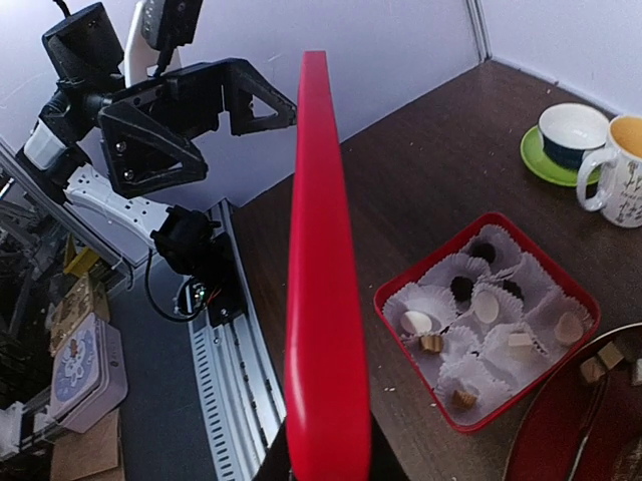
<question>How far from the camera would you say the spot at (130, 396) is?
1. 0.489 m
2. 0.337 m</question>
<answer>1</answer>
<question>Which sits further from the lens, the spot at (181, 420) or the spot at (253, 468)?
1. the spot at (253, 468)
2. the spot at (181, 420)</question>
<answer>2</answer>
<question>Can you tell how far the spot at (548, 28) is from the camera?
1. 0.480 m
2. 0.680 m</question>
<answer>1</answer>
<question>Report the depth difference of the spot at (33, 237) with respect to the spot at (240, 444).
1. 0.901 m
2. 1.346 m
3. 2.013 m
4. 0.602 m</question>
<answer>4</answer>
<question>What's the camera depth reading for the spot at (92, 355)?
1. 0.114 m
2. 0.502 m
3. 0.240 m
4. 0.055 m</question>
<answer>2</answer>
